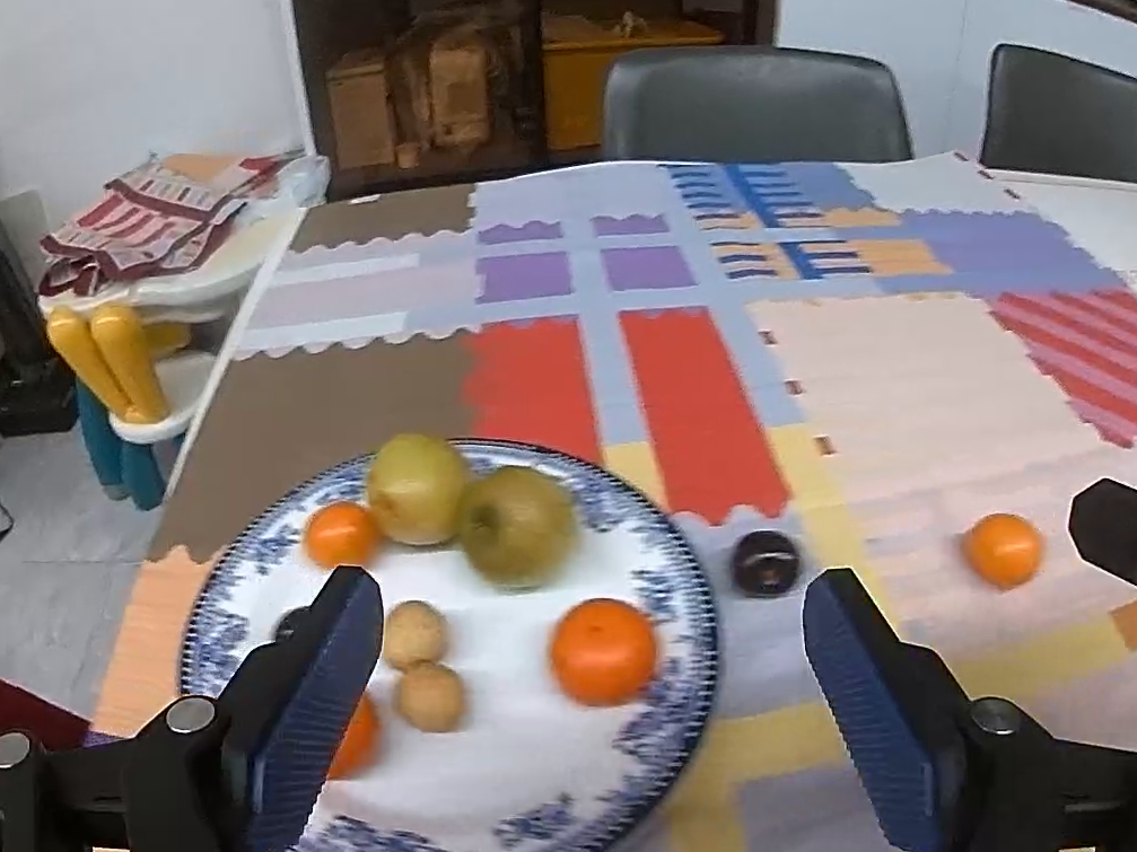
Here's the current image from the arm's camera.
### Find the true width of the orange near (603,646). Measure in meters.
0.037 m

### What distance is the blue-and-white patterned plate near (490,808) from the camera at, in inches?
8.1 in

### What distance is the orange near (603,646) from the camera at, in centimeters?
22.7 cm

